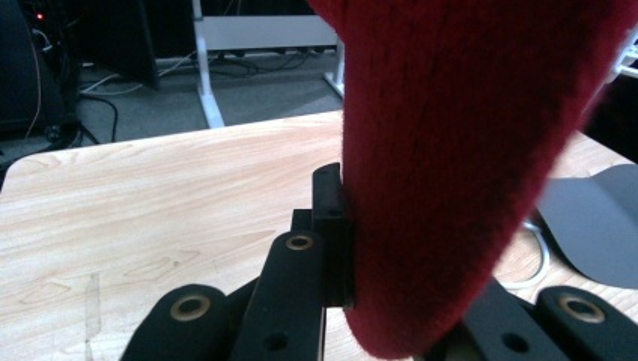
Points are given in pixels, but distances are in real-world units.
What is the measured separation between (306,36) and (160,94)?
31.40 inches

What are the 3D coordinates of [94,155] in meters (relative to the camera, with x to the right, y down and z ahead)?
(-0.254, -0.028, 0.368)

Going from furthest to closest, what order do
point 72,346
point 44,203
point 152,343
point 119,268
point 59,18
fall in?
point 59,18 → point 44,203 → point 119,268 → point 72,346 → point 152,343

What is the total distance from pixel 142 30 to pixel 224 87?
0.526 metres

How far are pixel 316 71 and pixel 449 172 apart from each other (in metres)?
2.105

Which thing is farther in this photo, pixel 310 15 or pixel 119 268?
pixel 310 15

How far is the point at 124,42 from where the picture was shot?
137.2cm

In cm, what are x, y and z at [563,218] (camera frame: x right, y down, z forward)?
(26.4, 4.2, 34.6)

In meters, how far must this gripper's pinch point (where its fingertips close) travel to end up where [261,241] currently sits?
0.211

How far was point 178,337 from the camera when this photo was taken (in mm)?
52

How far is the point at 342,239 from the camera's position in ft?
0.285

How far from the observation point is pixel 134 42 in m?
1.336

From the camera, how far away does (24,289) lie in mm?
248

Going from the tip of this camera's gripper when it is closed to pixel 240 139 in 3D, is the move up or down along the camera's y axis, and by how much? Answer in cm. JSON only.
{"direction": "up", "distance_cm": 6.0}

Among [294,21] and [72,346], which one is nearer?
[72,346]

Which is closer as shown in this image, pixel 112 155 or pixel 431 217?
pixel 431 217

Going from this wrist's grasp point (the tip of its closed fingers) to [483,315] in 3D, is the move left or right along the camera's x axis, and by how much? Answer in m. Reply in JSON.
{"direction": "right", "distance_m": 0.018}

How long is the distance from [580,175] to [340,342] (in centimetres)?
43.3

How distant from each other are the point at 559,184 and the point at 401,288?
16.58 inches

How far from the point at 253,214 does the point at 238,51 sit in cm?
193.0

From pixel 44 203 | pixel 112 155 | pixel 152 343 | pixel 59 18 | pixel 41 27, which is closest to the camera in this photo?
pixel 152 343

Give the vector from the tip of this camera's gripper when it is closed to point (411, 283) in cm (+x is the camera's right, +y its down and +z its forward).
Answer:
(0.8, 1.4, -4.8)

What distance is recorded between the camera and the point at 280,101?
67.39 inches

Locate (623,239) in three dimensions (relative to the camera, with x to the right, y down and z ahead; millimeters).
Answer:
(317, 62, 334)

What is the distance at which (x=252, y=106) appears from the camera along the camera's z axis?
164.4 centimetres

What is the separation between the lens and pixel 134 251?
0.283m

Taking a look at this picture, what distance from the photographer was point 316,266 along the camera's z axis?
2.68 inches
